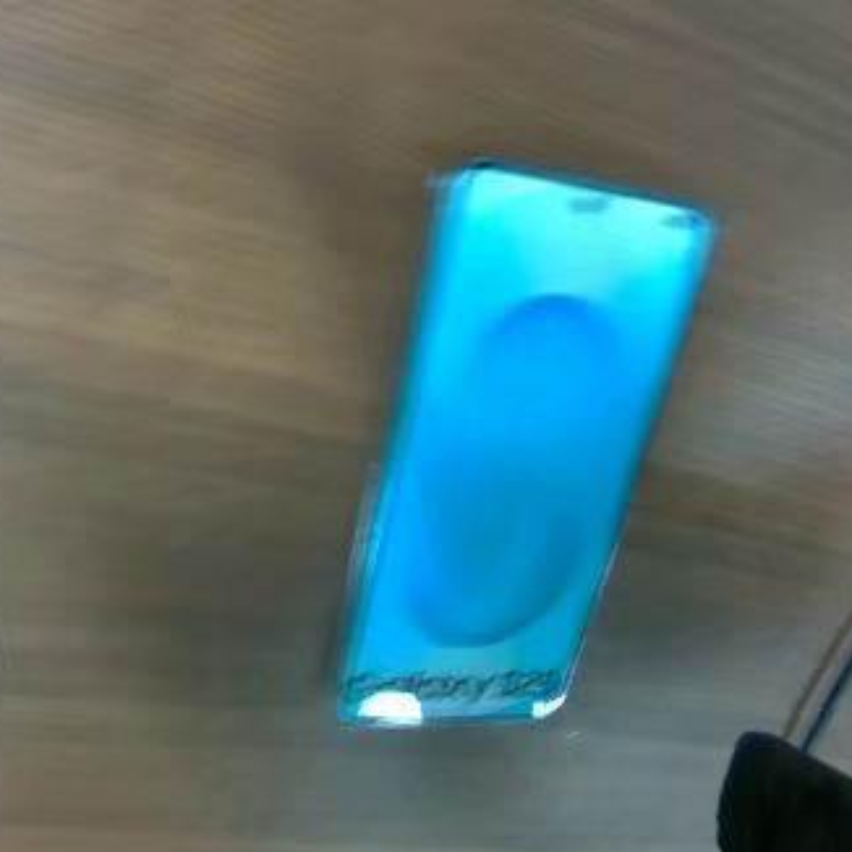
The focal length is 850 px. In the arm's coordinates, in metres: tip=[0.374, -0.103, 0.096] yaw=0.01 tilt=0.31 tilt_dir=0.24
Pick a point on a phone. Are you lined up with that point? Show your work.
Phone: pixel (565, 262)
Going straight down, the gripper lands at: (192, 447)
Gap right in the picture ≈ 0.084 m
Gap up in the picture ≈ 0.039 m
Picture right, in the arm's axes = (cos(yaw), sin(yaw)) = (cos(0.01), sin(0.01)) = (1.000, 0.010)
Picture up, in the arm's axes = (-sin(yaw), cos(yaw)) = (-0.010, 1.000)
Move = gap right × picture right + gap up × picture up = 0.084 × (1.000, 0.010) + 0.039 × (-0.010, 1.000) = (0.084, 0.040) m
New position = tip + move = (0.374, -0.103) + (0.084, 0.040) = (0.458, -0.063) m
Distance to move = √(0.084² + 0.040²) = 0.093 m
Lined up (within 0.02 m)? 0.093 ≥ 0.02, so no
